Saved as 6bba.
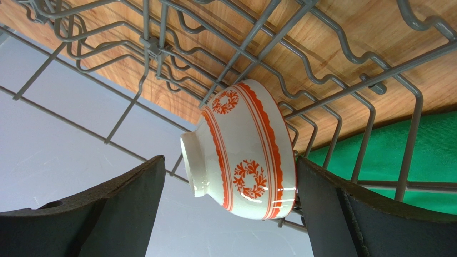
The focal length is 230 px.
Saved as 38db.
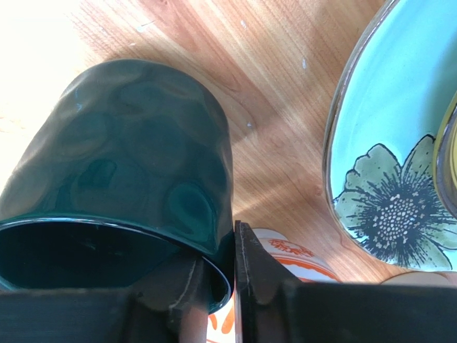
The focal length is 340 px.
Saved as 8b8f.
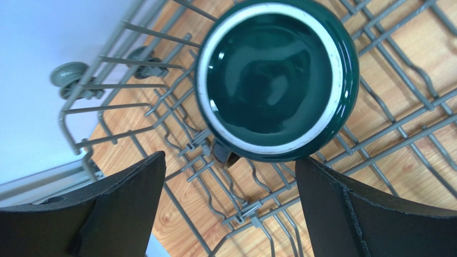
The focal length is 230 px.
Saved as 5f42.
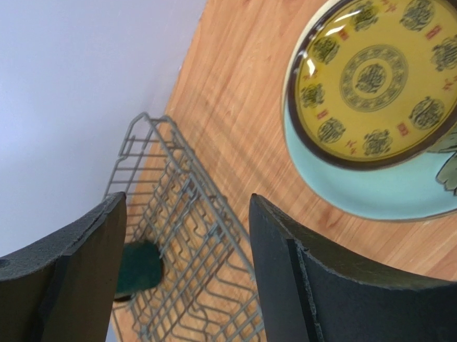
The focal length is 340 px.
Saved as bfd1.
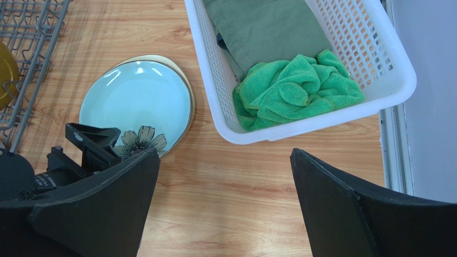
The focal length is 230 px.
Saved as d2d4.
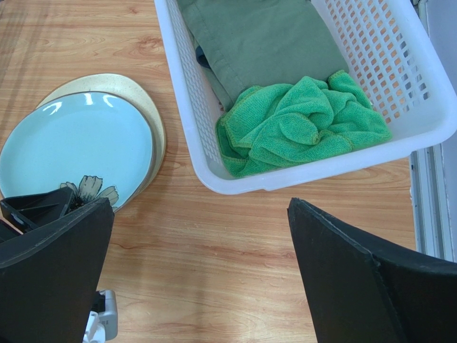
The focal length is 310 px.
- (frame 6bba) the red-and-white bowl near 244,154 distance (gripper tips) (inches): 0.5
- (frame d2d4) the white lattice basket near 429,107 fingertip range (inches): 11.6
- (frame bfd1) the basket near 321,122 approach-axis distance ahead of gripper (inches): 4.1
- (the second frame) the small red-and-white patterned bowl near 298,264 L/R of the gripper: right
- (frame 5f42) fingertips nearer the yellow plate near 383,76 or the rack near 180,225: yellow plate
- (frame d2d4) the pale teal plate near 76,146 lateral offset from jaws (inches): left 6.7
